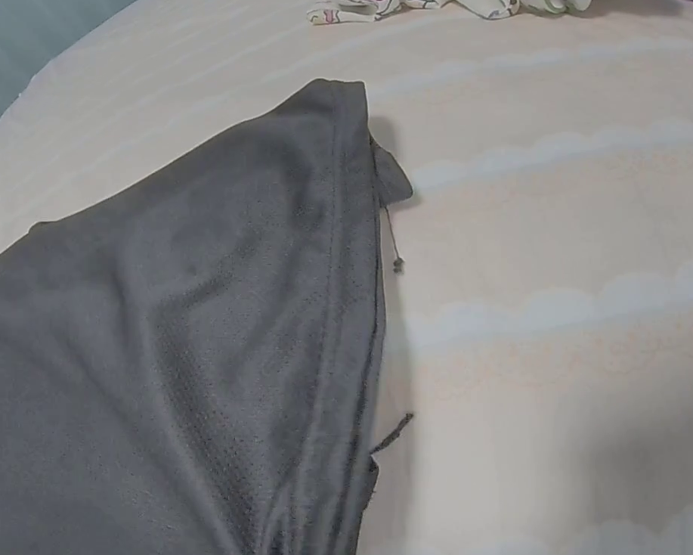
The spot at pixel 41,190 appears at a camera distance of 354 mm.
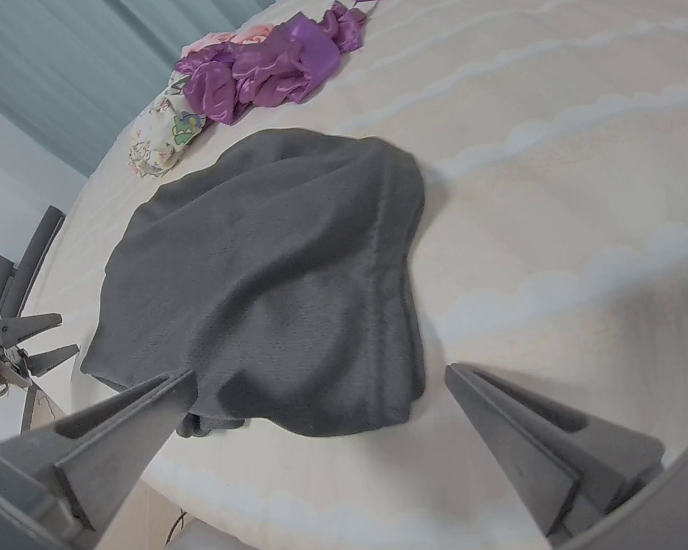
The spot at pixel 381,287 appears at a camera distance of 119 mm.
